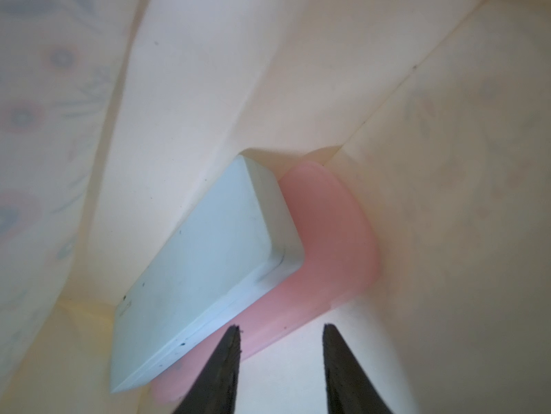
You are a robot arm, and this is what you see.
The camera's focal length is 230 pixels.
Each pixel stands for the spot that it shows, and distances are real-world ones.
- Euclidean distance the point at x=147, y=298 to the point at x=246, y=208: 11.0 centimetres
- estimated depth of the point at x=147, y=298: 16.2 centimetres
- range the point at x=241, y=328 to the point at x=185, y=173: 8.8 centimetres
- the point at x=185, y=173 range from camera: 11.9 centimetres
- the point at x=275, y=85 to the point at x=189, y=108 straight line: 3.8 centimetres
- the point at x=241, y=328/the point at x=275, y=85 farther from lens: the point at x=241, y=328
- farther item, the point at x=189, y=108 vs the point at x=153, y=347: the point at x=153, y=347
